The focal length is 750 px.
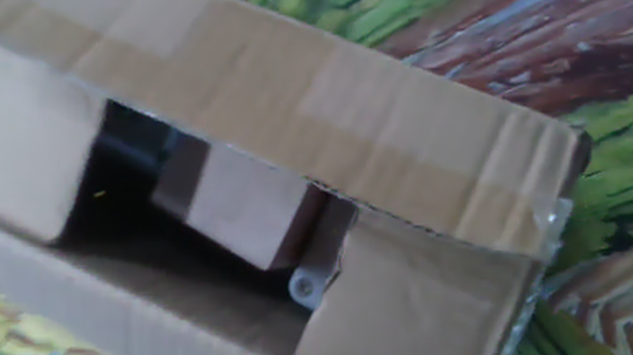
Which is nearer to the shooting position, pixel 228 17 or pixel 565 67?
pixel 228 17

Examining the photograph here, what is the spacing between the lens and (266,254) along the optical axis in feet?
0.929

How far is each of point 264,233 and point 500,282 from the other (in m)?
0.092

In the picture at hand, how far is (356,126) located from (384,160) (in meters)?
0.014

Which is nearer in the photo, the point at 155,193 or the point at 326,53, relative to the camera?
the point at 326,53

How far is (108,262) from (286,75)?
101 mm

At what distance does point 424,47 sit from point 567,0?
0.069m

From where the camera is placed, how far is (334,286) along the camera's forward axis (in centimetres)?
24.1

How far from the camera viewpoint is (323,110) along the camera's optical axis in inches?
8.97

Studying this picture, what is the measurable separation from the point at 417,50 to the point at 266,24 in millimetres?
152

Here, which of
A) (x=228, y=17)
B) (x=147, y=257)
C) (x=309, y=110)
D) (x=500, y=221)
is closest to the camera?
(x=500, y=221)

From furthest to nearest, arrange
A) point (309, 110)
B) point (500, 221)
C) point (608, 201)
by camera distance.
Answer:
point (608, 201) > point (309, 110) > point (500, 221)

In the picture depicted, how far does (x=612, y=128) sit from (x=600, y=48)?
0.038 meters

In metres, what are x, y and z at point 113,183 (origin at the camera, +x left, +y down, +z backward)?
(0.083, 0.002, -0.302)

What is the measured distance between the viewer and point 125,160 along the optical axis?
0.299m

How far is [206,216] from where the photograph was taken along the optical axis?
0.291m

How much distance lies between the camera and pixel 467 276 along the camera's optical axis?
23.5 centimetres

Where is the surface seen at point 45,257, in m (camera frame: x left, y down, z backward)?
(0.096, 0.029, -0.262)

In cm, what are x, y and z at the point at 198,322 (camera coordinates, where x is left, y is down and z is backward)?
(4.0, 5.0, -25.3)

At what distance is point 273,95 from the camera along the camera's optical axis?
9.06 inches

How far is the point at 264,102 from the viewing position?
0.228 meters

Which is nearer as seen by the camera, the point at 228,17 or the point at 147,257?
the point at 228,17

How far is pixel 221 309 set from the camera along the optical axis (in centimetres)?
27.1
